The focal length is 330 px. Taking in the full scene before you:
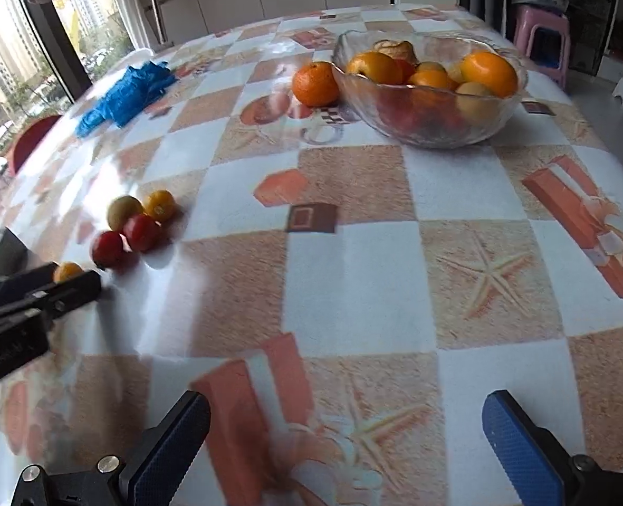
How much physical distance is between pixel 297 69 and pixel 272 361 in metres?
0.28

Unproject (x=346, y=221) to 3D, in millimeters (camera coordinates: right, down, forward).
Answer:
(17, -16, 161)

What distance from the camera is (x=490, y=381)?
104 millimetres

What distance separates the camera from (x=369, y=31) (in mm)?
202

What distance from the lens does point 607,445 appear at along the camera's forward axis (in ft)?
0.24

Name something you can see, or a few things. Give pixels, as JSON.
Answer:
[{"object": "glass bowl", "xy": [429, 86]}]

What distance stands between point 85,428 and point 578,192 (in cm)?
30.9

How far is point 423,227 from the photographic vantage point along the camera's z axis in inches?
5.93

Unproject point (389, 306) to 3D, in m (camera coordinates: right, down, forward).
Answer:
(0.032, 0.022, 0.131)

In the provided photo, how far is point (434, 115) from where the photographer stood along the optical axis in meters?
0.15

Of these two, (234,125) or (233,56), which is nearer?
(234,125)

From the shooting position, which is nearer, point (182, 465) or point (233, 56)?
point (182, 465)

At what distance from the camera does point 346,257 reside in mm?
149

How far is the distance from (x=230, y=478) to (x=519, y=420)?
0.349ft

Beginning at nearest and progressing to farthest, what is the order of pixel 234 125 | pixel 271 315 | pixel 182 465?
pixel 182 465
pixel 271 315
pixel 234 125

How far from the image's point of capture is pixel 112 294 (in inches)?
6.55

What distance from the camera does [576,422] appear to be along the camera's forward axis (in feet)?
0.27

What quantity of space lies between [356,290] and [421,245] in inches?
1.51
